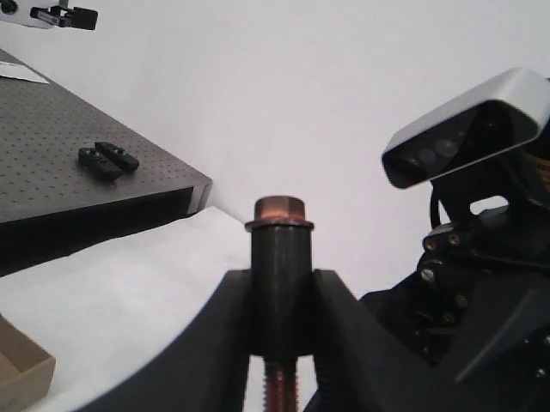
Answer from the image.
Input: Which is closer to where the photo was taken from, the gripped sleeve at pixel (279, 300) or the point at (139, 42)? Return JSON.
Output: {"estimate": "gripped sleeve at pixel (279, 300)"}
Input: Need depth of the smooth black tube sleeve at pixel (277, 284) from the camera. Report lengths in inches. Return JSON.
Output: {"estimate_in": 4.3}
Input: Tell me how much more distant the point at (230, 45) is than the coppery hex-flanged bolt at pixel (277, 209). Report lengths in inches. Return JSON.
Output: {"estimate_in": 29.1}
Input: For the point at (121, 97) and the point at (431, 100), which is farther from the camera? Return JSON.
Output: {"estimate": "point at (121, 97)"}
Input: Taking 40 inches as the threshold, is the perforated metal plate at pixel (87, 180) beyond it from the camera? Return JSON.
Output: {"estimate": false}
